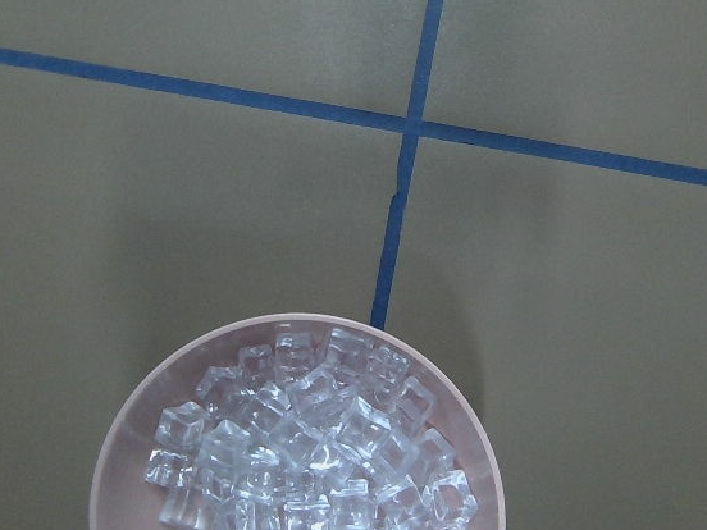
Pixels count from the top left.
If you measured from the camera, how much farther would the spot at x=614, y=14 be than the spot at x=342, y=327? 9.1 cm
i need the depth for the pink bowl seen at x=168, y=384 30.8 cm
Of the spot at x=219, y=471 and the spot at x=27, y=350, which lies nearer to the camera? the spot at x=219, y=471
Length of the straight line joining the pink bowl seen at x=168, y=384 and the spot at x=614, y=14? 35.4 cm
